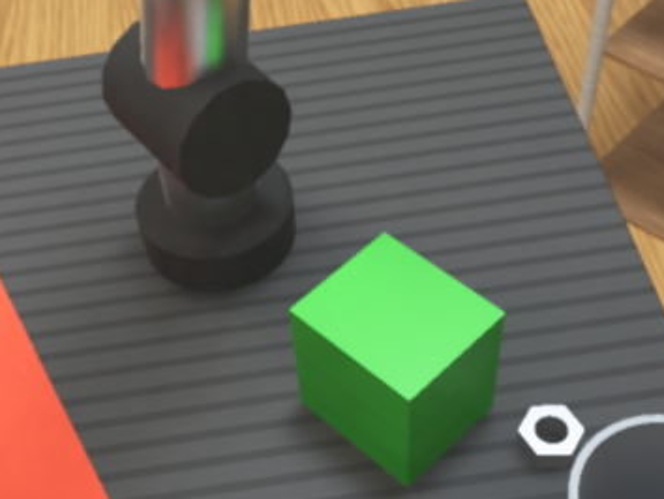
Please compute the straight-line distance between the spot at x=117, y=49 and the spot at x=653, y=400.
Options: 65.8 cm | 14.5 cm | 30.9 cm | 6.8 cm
30.9 cm
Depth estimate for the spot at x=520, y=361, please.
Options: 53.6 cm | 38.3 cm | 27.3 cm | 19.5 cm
53.6 cm
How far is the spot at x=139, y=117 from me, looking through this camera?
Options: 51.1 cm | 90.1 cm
51.1 cm
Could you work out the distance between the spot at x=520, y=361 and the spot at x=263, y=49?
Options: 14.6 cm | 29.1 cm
29.1 cm
